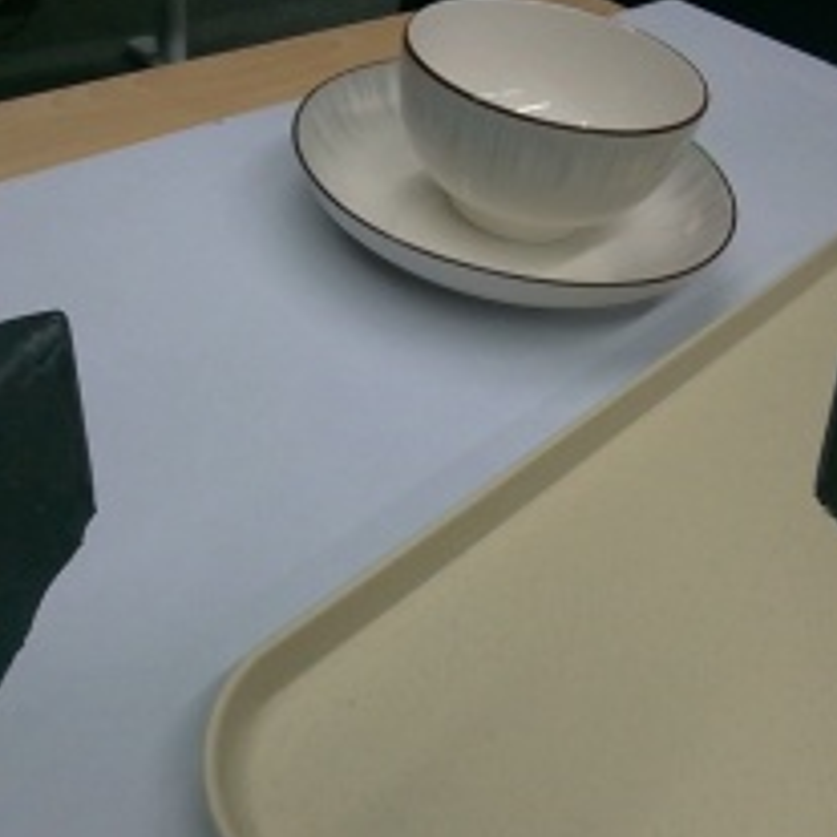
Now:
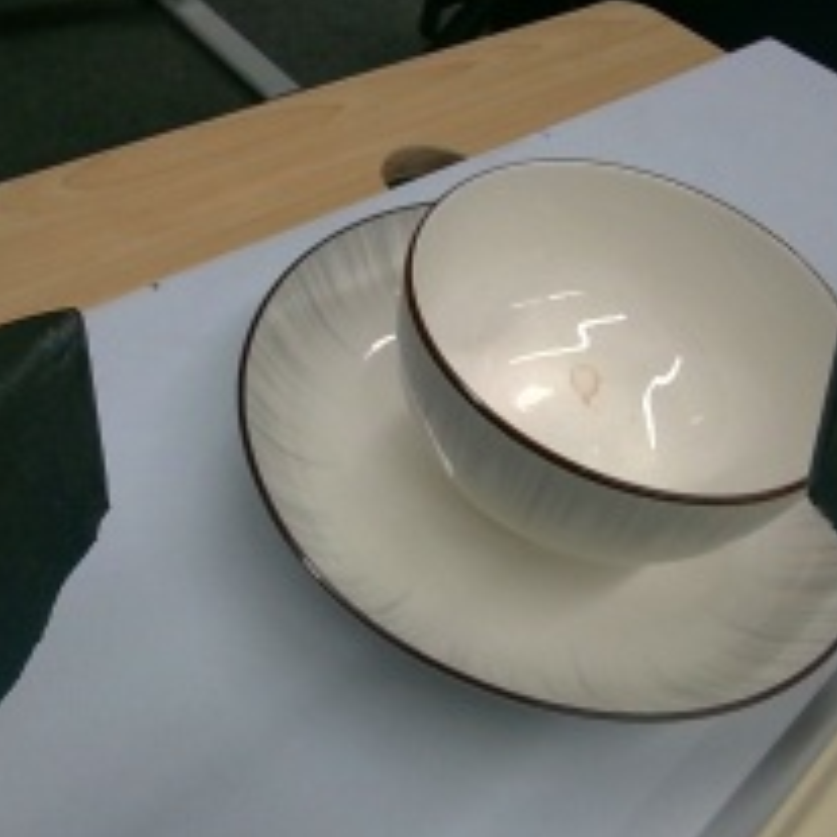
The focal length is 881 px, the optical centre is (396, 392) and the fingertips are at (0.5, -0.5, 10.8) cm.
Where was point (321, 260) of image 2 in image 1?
[339, 87]
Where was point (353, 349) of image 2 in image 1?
[367, 147]
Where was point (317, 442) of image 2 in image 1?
[348, 191]
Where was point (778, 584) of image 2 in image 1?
[673, 230]
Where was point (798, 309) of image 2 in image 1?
[679, 86]
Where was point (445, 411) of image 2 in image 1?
[452, 120]
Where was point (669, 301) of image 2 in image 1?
[589, 91]
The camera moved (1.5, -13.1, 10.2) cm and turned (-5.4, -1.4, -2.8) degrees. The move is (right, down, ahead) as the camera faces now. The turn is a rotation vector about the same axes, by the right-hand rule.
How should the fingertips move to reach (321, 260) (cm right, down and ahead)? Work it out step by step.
Same point in image 1: (339, 87)
Lens distortion: small
Without the rotation = (339, 87) rotated by (5.4, 1.4, 2.8) degrees = (376, -11)
Parallax in y = -11 - 260 = -271 px
Pixels from centre = -11 - 392 = -403 px
Depth = (focal length × move down - pixels from centre × move ahead) / parallax = (881 × (-13.1) - (-403) × 10.2) / (-271) = (-11541.1 - (-4110.6)) / (-271) = -7430.5 / (-271) = 27.4 cm
Right of the camera = (x - centre x) × depth / focal length = (321 - 396) × 27.4 / 881 = -2.3 cm
Down from the camera = (y - centre y) × depth / focal length = (260 - 392) × 27.4 / 881 = -4.1 cm
Offset = (right, down, depth) - fingertips = (-2.3, -4.1, 27.4) - (0.5, -0.5, 10.8) = (-2.8, -3.6, 16.6) cm
If I closed now, would that point be between the fingertips? no
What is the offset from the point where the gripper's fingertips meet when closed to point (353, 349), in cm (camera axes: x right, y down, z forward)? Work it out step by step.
Same point in image 1: (367, 147)
Lens distortion: small
Without the rotation = (367, 147) rotated by (5.4, 1.4, 2.8) degrees = (402, 54)
Parallax in y = 54 - 349 = -295 px
Pixels from centre = 54 - 392 = -338 px
Depth = (focal length × move down - pixels from centre × move ahead) / parallax = (881 × (-13.1) - (-338) × 10.2) / (-295) = (-11541.1 - (-3447.6)) / (-295) = -8093.5 / (-295) = 27.4 cm
Right of the camera = (x - centre x) × depth / focal length = (353 - 396) × 27.4 / 881 = -1.3 cm
Down from the camera = (y - centre y) × depth / focal length = (349 - 392) × 27.4 / 881 = -1.3 cm
Offset = (right, down, depth) - fingertips = (-1.3, -1.3, 27.4) - (0.5, -0.5, 10.8) = (-1.8, -0.8, 16.6) cm
If I closed now, would that point be between the fingertips? no
